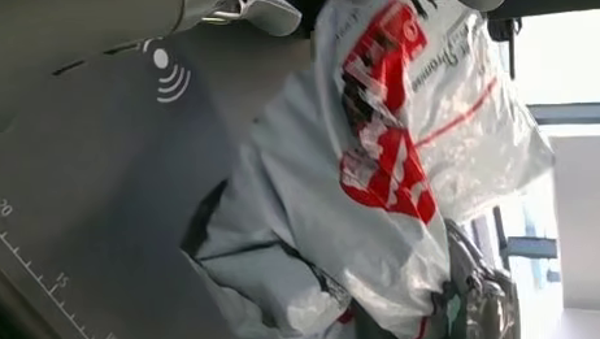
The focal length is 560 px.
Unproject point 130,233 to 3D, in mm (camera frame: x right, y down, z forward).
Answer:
(-92, 35, 323)

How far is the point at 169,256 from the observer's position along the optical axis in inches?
13.74

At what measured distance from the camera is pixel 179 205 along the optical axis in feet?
1.170

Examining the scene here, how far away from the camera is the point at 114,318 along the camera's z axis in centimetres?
31.4

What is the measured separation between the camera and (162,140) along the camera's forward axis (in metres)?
0.346

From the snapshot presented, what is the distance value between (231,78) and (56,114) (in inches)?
5.65

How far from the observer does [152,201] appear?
337 mm

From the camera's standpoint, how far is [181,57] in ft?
1.179

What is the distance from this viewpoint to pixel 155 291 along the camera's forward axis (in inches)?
13.30

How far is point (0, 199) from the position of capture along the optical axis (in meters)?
0.260

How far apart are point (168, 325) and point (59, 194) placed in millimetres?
108

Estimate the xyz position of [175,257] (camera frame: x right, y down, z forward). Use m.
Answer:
(-0.074, 0.053, 0.353)

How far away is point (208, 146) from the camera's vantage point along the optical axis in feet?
1.246

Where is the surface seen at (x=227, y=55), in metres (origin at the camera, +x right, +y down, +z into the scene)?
(-0.050, -0.081, 0.399)
